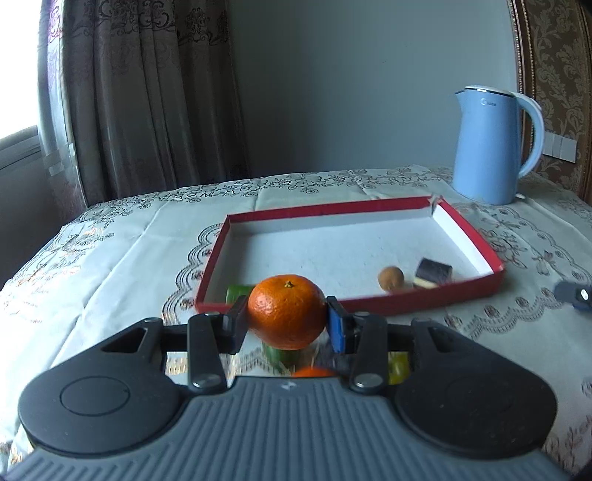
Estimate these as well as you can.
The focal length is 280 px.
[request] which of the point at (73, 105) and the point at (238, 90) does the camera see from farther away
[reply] point at (238, 90)
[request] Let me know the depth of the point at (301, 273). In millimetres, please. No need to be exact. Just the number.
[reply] 309
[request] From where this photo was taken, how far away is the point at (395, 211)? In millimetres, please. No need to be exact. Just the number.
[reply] 389
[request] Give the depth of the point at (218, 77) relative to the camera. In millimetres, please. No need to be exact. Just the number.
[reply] 1105
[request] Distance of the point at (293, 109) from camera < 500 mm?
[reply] No.
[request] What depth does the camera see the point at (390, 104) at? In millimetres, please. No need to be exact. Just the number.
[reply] 999
